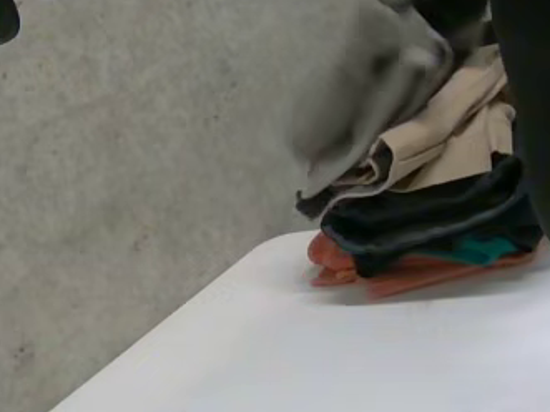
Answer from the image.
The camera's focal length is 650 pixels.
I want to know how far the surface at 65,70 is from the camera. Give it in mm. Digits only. 808
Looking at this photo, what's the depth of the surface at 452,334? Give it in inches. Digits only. 22.1
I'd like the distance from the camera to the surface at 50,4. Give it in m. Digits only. 0.801
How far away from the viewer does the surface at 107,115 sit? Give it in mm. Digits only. 848
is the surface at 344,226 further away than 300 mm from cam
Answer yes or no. yes
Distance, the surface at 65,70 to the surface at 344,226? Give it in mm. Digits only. 422
